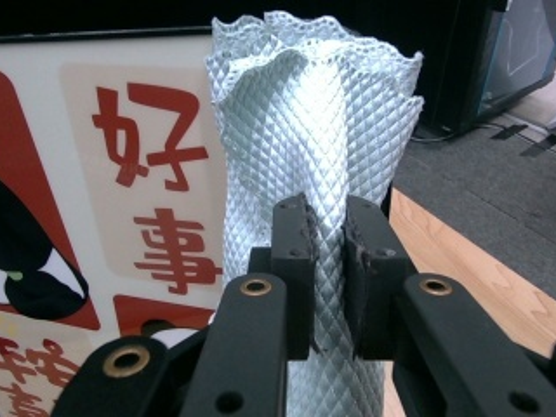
Between point [103, 44] and point [346, 49], how far is it? [centimetres]
Answer:
8.6 centimeters.
Is point [0, 271] more remote from the camera than point [346, 49]? Return a boolean.
Answer:
True
Could you estimate how far point [103, 251] is from the camera? [centimetres]
Answer:
18.7 centimeters.
Point [496, 91] vs point [103, 44]: how much deeper into the scene is the first? [centimetres]
Answer:
132.4 centimeters.
Estimate depth: point [129, 164]. [centimetres]
Answer:
15.8 centimeters.
Would you say point [357, 218] lies more than 4 centimeters from where the camera is? Return a boolean.
Answer:
True
